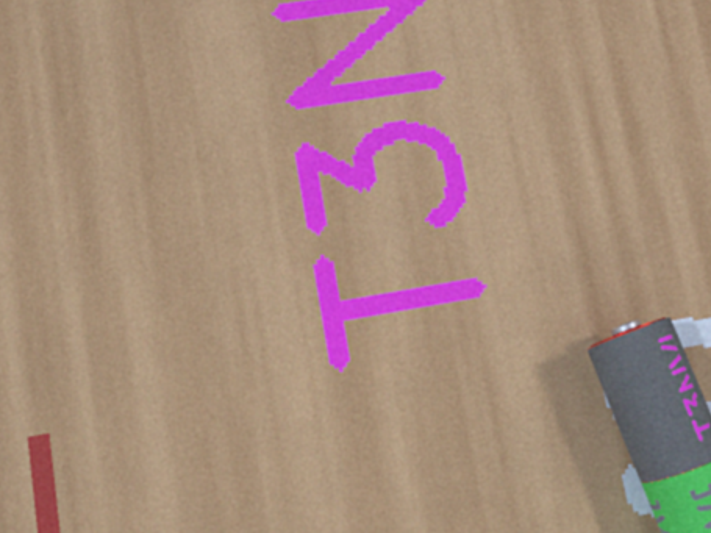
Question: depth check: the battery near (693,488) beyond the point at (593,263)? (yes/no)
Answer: no

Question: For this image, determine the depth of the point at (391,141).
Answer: It's roughly 15.8 cm from the lens.

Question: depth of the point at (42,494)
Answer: The point at (42,494) sits about 14.7 cm away.

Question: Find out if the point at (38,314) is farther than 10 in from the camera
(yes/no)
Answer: no

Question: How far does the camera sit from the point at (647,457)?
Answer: 13.5 cm or so.

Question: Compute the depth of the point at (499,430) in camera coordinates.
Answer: Depth: 14.8 cm.

